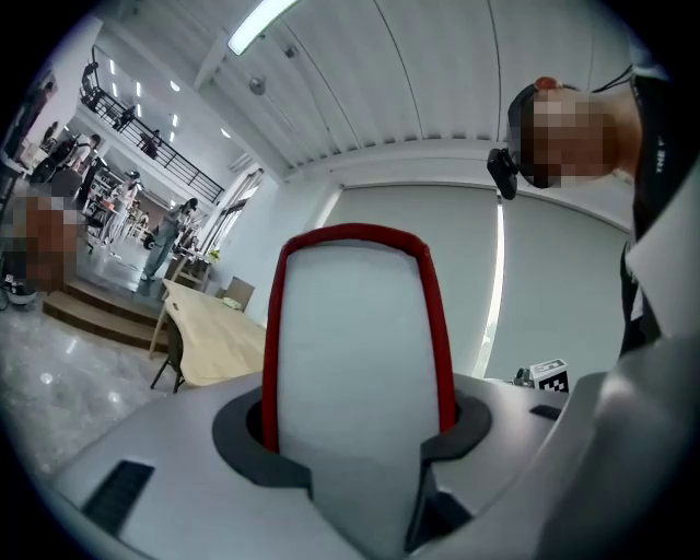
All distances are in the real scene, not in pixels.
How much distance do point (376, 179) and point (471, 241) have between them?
1.185 meters

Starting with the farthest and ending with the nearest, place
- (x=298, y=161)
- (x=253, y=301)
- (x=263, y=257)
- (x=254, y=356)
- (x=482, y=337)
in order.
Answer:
1. (x=298, y=161)
2. (x=263, y=257)
3. (x=253, y=301)
4. (x=482, y=337)
5. (x=254, y=356)

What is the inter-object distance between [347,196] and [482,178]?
4.697 feet

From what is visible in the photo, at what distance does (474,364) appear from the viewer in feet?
2.701

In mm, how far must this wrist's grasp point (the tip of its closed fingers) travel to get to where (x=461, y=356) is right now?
1101

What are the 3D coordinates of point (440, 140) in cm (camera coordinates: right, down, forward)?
(84.1, -135.7, 117.2)

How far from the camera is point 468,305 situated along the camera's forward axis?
3.137ft

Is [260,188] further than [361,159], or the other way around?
[260,188]

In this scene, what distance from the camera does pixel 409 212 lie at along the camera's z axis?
1.394 metres

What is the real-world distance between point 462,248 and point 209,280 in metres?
2.944

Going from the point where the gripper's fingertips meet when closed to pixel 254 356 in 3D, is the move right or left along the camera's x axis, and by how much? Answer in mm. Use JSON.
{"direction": "left", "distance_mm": 490}

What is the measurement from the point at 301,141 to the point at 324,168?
500mm

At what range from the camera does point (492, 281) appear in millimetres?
926

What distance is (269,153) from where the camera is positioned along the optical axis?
1914 millimetres

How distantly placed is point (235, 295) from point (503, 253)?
2647mm

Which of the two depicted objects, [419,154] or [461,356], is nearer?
[461,356]

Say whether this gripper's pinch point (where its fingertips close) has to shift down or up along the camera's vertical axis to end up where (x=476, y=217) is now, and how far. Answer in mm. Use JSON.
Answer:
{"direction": "up", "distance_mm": 590}

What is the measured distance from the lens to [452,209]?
122.5 cm

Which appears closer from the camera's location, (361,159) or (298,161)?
(361,159)

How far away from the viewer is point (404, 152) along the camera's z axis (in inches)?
52.39

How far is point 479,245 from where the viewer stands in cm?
103.9

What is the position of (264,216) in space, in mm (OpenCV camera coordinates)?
(-1317, -1000, 2209)

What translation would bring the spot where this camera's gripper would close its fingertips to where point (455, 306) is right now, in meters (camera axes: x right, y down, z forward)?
(0.683, 0.109, 0.882)

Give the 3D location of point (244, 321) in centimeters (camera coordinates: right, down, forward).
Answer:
(-87.2, 31.3, 118.5)

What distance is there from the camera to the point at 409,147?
1313 mm

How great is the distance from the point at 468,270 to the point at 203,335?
162.0 centimetres

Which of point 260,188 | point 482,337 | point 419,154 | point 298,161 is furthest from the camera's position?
point 260,188
